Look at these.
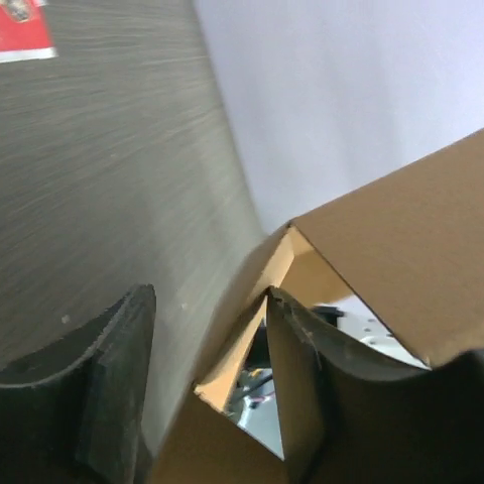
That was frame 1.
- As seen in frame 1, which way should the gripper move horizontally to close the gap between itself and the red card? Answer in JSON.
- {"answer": "left"}
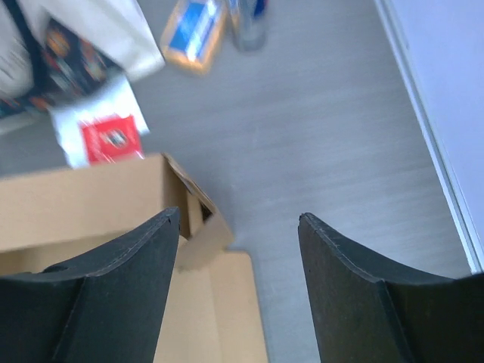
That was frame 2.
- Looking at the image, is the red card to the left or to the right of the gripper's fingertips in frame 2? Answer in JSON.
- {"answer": "left"}
